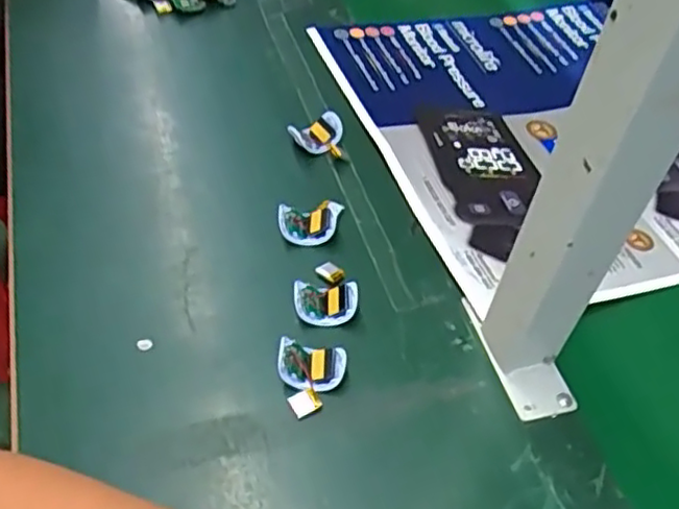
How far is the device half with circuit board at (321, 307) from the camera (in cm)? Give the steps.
Edges: (293, 304), (358, 304)
Real size ≈ 4.4 cm
Apparent size = 358 − 293 = 65 px
Focal length ≈ 680 px
Depth = focal length × real size / apparent size = 680 × 4.4 / 65 = 46.0 cm
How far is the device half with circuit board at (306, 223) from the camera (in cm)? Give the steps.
Edges: (277, 209), (344, 209)
Real size ≈ 5.0 cm
Apparent size = 344 − 277 = 67 px
Depth = focal length × real size / apparent size = 680 × 5.0 / 67 = 50.7 cm
